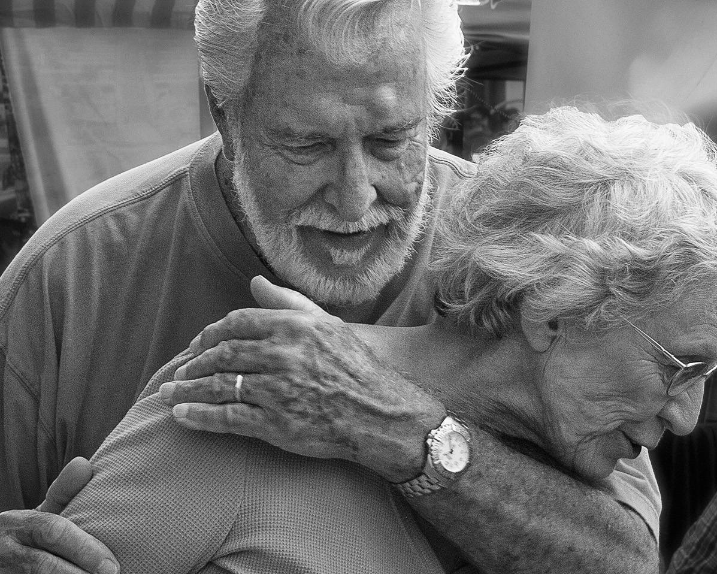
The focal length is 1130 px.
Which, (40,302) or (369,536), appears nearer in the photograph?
(369,536)

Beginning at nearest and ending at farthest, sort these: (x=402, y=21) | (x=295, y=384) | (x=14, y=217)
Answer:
(x=295, y=384) < (x=402, y=21) < (x=14, y=217)

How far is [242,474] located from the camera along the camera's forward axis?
4.59 ft

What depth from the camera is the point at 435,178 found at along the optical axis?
1.99 meters

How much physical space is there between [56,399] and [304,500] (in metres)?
0.56

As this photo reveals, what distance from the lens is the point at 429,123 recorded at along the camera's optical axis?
5.72 feet

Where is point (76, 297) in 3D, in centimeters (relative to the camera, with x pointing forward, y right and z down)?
(180, -44, 2)

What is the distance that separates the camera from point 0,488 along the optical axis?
5.98 feet

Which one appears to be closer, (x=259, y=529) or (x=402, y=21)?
(x=259, y=529)

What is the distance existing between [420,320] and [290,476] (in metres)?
0.47

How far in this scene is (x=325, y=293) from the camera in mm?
1680

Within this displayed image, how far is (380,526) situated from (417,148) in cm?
56

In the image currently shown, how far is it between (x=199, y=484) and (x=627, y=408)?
0.56 m

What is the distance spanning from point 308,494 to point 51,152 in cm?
325

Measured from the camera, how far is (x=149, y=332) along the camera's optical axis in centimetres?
180

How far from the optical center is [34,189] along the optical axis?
14.4 feet

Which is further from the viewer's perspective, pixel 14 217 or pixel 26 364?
pixel 14 217

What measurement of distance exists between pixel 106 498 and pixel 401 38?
75 cm

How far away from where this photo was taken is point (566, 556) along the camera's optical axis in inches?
58.5

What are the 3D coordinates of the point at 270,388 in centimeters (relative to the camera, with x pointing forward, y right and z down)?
(137, -11, 12)

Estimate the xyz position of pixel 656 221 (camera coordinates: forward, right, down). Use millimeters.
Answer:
(1431, 384, -83)

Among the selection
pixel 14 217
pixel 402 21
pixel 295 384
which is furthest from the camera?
pixel 14 217

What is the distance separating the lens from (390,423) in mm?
1412
